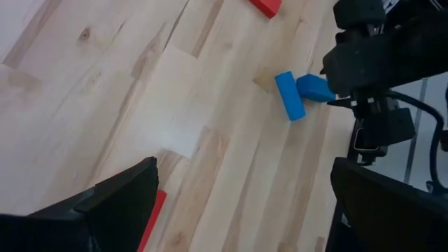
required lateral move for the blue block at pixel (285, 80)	right
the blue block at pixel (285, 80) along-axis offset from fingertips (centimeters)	26.4
